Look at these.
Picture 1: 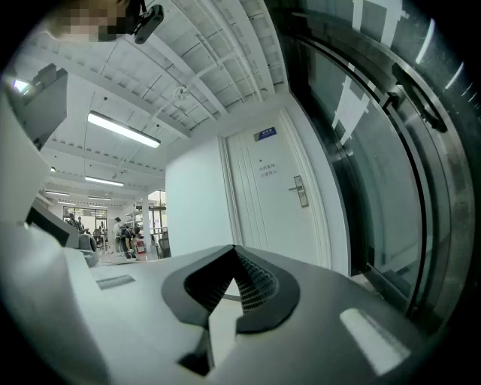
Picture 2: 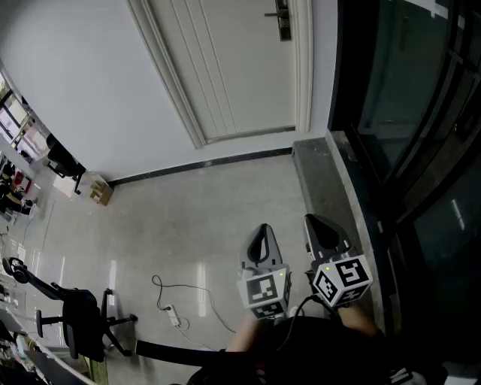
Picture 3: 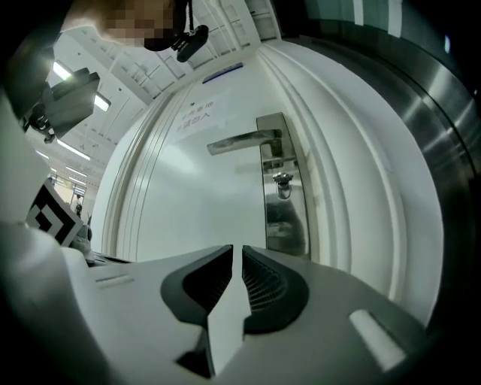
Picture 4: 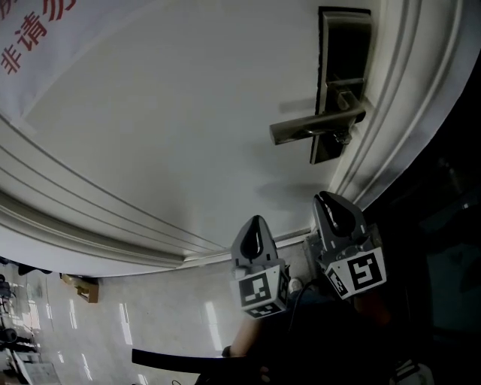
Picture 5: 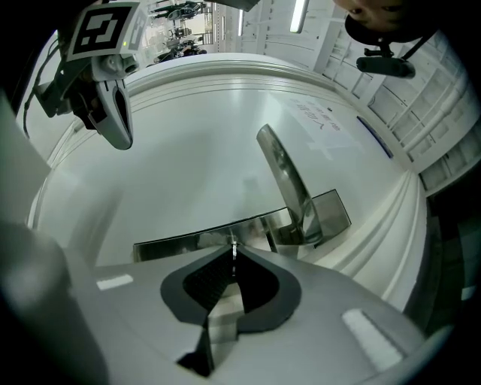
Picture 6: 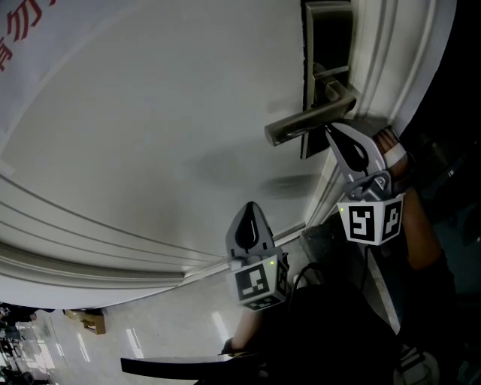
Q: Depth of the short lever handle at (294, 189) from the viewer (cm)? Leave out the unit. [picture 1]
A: 114
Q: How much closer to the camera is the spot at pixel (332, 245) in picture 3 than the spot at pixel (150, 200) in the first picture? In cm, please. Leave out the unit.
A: 349
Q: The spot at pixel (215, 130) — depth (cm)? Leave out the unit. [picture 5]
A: 22
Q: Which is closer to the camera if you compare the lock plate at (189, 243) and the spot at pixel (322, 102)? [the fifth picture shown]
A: lock plate at (189, 243)
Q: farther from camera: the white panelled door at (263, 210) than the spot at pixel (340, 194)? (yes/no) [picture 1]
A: Yes.
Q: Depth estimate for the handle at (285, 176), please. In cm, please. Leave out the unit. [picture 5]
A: 10
